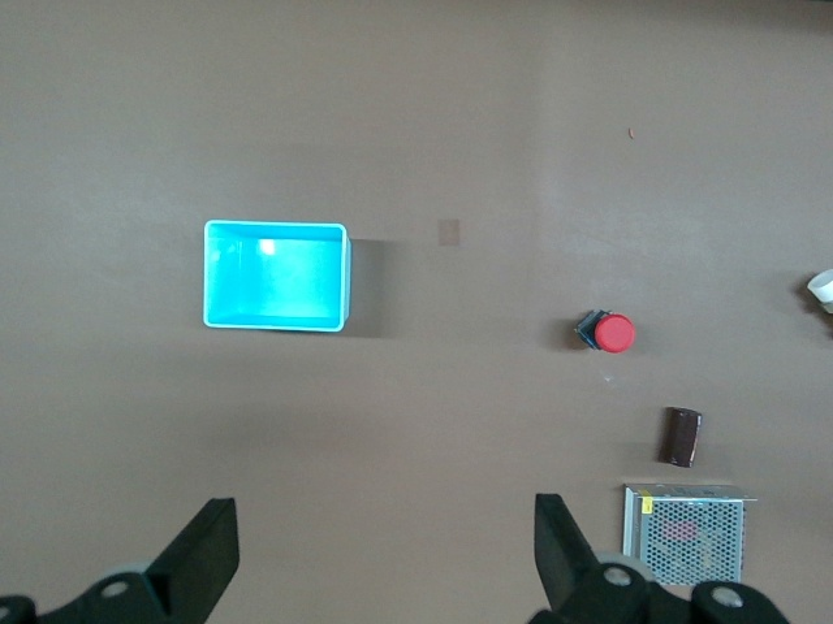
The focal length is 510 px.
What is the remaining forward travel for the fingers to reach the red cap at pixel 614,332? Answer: Estimated 13.0 in.
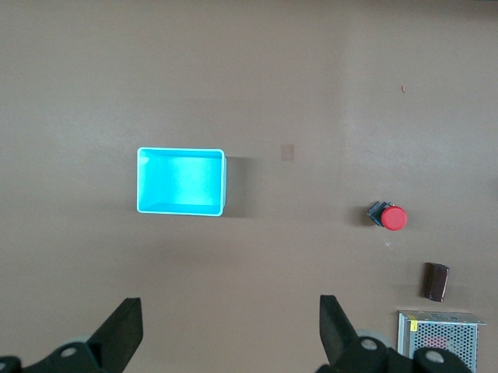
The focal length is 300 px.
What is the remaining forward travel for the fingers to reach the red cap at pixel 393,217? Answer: Estimated 11.8 in.
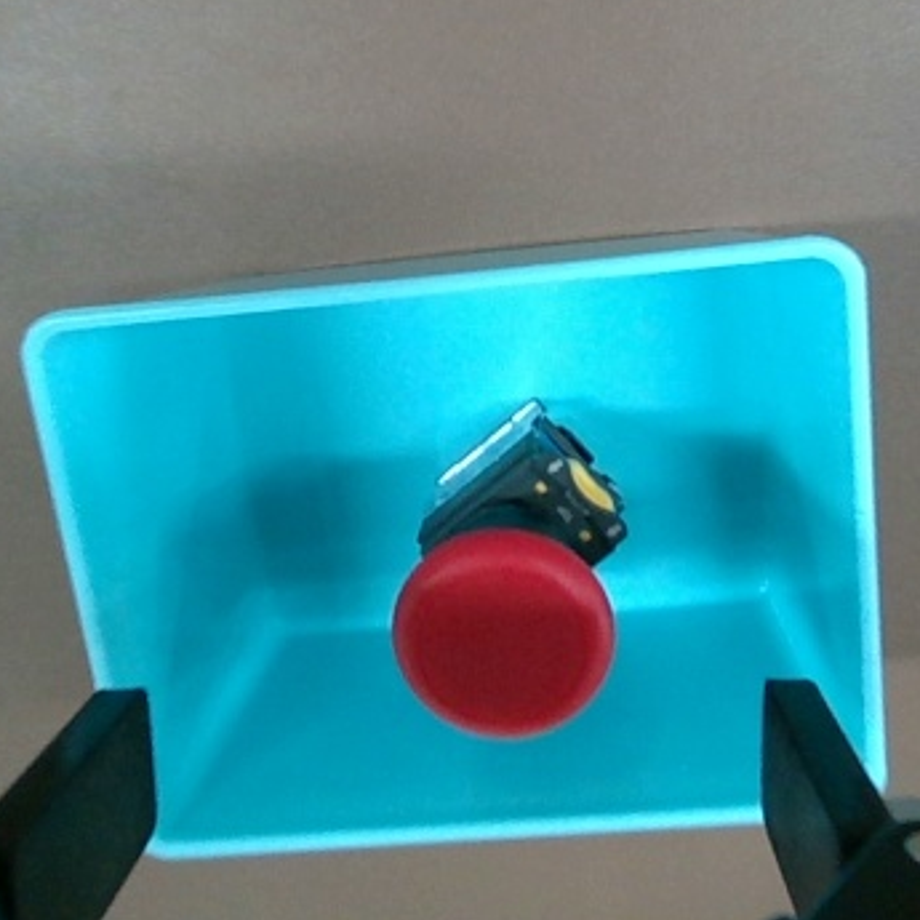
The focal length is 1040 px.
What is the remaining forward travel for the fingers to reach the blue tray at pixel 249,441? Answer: Estimated 3.5 in.
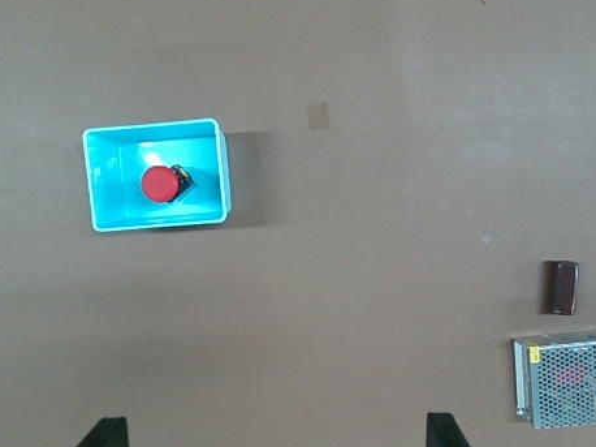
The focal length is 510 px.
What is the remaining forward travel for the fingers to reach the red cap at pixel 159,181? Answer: Estimated 14.3 in.
